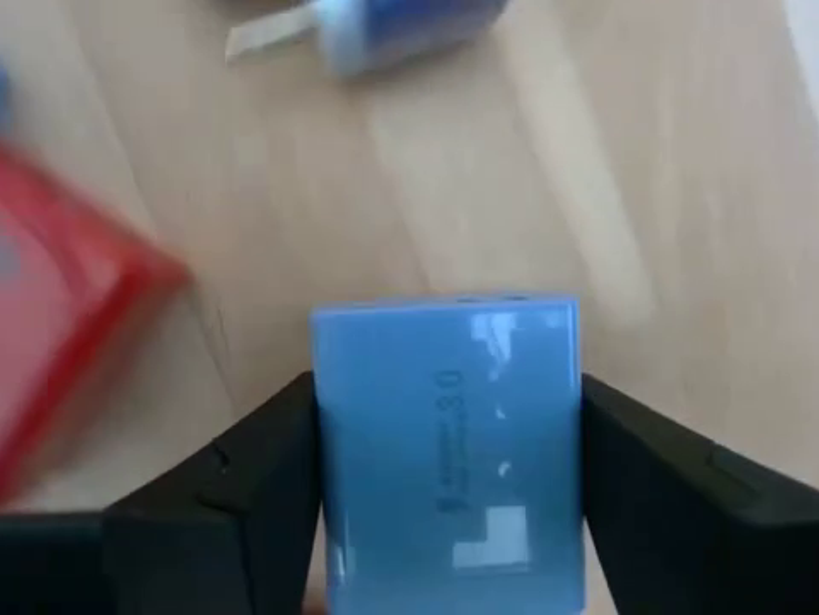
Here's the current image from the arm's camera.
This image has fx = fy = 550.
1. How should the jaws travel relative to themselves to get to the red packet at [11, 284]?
left by 7.2 cm; up by 2.9 cm; back by 1.4 cm
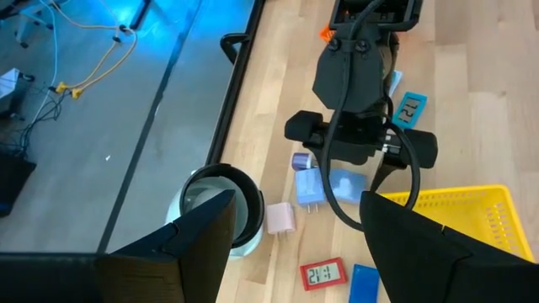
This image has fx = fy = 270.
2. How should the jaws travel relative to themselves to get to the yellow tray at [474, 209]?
right by 26.7 cm; down by 14.3 cm; forward by 22.6 cm
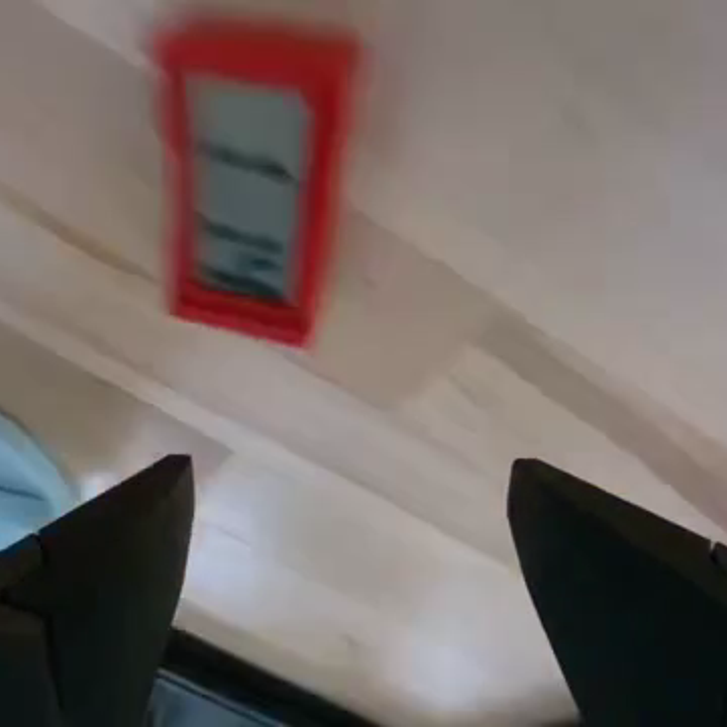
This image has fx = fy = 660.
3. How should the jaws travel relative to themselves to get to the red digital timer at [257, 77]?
left by 1.6 cm; up by 6.4 cm; forward by 2.5 cm
